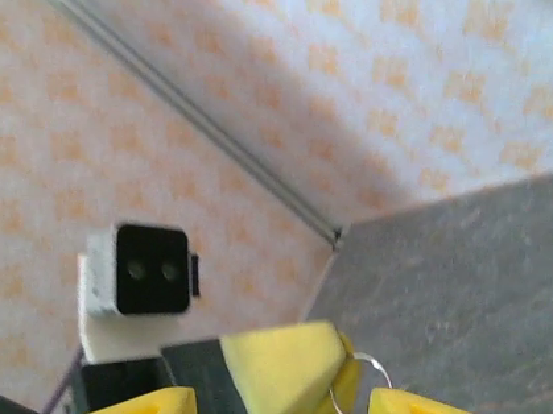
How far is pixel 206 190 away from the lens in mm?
905

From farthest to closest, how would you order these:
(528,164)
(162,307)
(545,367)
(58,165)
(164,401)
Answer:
(58,165), (528,164), (545,367), (162,307), (164,401)

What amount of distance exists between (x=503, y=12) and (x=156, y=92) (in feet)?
1.86

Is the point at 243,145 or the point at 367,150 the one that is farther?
the point at 243,145

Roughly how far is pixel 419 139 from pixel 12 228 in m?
0.59

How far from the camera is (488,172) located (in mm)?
705

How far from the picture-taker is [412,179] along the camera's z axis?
79.7cm

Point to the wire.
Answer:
(353, 384)

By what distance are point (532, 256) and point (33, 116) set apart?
2.324 ft

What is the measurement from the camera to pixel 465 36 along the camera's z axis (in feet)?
1.85

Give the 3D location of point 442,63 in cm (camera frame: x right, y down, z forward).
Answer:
(19.6, -16.9, 60.8)

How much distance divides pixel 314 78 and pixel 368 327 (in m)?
0.36

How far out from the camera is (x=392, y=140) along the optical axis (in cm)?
75.2

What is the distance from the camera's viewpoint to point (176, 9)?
750 millimetres

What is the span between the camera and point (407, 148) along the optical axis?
750 mm

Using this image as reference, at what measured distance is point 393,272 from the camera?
0.76m

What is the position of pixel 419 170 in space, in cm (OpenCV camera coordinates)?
(21.4, -5.4, 77.3)

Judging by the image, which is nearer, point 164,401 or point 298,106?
point 164,401
